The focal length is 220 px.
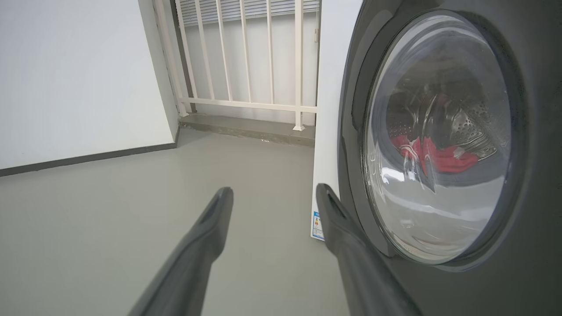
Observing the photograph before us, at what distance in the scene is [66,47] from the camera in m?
1.050

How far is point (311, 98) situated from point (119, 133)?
3.922 ft

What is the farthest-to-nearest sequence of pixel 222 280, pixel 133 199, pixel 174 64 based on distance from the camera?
pixel 174 64
pixel 133 199
pixel 222 280

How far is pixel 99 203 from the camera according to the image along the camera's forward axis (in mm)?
895

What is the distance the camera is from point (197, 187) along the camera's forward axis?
0.991 metres

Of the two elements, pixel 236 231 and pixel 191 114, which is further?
pixel 191 114

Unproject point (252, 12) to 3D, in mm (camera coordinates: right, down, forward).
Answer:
(-141, -716, 1091)

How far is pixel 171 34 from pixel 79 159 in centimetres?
97.0

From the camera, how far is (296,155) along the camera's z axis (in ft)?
4.156

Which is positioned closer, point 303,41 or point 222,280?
point 222,280

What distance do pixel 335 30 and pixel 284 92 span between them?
87.2 centimetres

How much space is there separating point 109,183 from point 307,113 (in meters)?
1.151

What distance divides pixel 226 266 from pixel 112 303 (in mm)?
289

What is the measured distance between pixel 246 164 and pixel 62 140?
3.564 feet

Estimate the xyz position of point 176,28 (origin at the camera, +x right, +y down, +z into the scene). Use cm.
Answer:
(-67.2, -80.6, 137.1)

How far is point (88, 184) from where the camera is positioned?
3.379 ft

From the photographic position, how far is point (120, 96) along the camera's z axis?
1233mm

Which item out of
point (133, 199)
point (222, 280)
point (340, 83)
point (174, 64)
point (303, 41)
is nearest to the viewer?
point (340, 83)

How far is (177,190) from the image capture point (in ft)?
3.178

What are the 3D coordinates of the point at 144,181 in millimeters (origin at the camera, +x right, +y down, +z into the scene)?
(-667, 145, 1046)

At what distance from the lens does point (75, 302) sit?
1.697ft

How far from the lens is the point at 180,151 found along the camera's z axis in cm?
135.5
